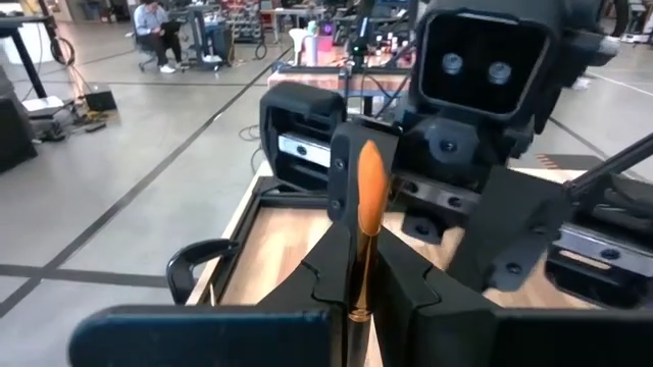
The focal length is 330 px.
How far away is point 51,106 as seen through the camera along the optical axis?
332.7 centimetres

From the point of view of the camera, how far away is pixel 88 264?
5.517 feet

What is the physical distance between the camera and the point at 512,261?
13.1 cm

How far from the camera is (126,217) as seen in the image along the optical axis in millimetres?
2038

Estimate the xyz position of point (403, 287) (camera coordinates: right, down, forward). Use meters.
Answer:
(0.015, 0.020, 0.064)

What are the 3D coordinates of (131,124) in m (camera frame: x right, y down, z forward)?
(-2.085, -0.647, 3.461)

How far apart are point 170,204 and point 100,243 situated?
0.456 meters

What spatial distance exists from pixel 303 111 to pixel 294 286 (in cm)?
10.7

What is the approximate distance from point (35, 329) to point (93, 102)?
302.3 cm

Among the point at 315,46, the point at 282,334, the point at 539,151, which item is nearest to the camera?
the point at 282,334

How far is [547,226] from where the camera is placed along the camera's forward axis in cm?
12.1

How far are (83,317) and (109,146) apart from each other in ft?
6.747

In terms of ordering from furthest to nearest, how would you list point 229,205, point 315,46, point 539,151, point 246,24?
point 246,24 → point 539,151 → point 229,205 → point 315,46

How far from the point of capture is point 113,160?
2.727 meters

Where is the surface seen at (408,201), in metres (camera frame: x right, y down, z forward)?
(0.041, 0.008, 0.168)

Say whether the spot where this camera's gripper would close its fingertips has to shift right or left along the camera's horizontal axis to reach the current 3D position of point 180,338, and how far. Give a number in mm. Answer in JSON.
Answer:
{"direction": "left", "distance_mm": 26}

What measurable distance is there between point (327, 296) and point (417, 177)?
0.107m

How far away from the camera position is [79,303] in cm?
146.3

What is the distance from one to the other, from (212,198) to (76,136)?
79.89 inches

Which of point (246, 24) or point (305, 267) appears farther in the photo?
point (246, 24)

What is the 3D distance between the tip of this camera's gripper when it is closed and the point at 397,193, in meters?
0.064

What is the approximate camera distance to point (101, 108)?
366.5cm

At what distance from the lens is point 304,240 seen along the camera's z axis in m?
0.523

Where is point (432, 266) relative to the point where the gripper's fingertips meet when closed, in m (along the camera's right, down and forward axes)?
(0.013, -0.001, -0.036)

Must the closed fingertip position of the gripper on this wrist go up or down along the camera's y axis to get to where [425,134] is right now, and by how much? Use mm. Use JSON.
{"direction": "up", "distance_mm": 43}

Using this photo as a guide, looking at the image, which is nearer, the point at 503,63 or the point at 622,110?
the point at 503,63

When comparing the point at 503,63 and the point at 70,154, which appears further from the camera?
the point at 70,154
